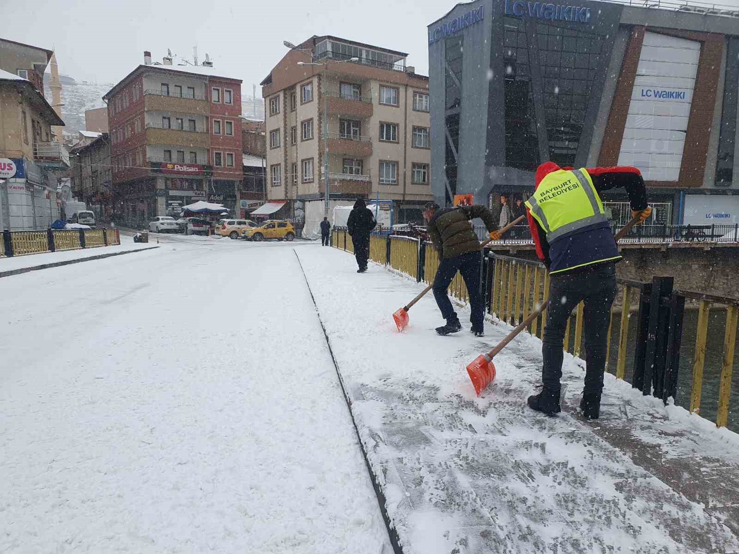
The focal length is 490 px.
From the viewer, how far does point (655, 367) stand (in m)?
3.43

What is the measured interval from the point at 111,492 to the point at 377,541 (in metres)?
1.35

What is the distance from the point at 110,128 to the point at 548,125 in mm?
47157

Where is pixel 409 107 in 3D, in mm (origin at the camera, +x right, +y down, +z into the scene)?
(3421, -14534, 41750)

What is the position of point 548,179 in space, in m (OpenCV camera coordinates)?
(1.20, -0.65, 3.27)

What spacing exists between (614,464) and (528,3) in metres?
33.6

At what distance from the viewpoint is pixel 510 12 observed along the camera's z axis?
29562 millimetres

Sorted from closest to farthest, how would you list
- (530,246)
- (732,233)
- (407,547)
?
(407,547), (530,246), (732,233)

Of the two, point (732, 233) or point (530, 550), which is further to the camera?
point (732, 233)

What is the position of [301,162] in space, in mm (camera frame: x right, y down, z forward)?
(-5650, -9481, 40438)

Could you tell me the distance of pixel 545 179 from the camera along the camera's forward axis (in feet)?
10.8

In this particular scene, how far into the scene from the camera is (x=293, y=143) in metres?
41.7

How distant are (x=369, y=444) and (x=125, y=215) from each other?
187 feet

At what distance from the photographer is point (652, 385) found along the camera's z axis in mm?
3486

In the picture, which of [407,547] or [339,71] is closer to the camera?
[407,547]

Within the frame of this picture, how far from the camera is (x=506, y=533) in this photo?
6.79ft

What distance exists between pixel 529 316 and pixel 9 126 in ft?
101

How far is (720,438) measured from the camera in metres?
2.91

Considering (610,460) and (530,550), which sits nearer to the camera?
(530,550)

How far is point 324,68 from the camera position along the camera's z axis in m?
37.7

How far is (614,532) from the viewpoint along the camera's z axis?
2.09 metres

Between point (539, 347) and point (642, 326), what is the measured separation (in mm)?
1463

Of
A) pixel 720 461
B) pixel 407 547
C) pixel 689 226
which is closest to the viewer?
pixel 407 547
